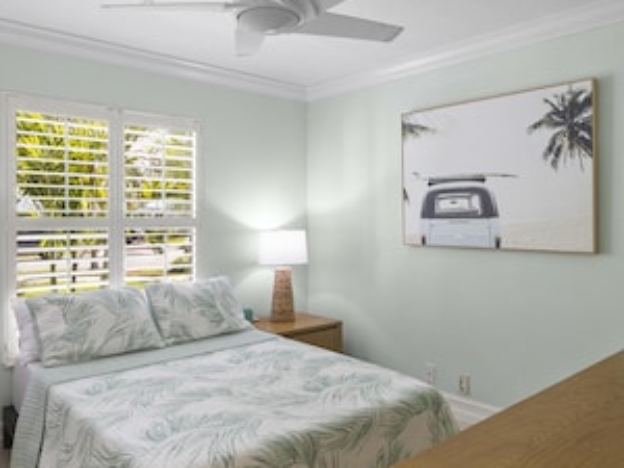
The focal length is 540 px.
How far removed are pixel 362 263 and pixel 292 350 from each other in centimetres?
130

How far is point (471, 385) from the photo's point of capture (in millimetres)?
3554

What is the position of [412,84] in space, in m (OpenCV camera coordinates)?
(0.70, -1.05, 3.83)

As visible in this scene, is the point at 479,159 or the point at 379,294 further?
the point at 379,294

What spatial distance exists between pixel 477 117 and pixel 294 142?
1.64 m

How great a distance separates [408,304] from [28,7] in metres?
2.98

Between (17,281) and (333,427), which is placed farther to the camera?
(17,281)

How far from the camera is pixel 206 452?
72.5 inches

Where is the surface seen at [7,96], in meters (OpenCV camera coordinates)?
(-1.79, -0.81, 3.11)

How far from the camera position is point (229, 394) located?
2424 mm

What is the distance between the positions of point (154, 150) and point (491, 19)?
7.55 ft

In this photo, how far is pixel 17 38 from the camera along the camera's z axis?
3.12 metres

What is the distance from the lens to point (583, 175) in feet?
9.83

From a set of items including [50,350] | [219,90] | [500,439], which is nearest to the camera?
[500,439]

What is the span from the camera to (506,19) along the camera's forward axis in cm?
310

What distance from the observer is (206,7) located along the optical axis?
2001 mm

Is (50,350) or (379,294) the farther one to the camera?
(379,294)

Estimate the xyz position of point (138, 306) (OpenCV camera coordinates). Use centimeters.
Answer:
(-104, 43, 321)

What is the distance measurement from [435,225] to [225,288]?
1.49 meters

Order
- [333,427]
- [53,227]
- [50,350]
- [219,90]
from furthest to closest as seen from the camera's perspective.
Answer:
[219,90], [53,227], [50,350], [333,427]

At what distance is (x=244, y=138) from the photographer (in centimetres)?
423

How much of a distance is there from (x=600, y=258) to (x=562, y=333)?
1.56 feet

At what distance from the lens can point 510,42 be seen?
10.8 ft
